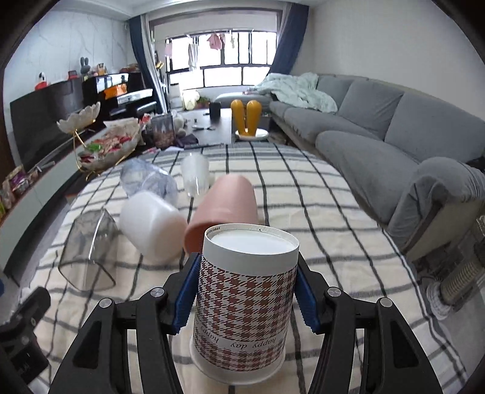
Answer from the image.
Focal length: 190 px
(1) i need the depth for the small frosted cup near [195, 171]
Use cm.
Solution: Looks like 28.4 cm.
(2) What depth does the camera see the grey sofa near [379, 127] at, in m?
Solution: Depth: 1.070 m.
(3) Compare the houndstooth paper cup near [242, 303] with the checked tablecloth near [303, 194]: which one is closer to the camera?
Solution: It's the houndstooth paper cup.
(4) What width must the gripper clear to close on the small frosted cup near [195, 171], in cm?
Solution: About 4.5 cm, judging by the image.
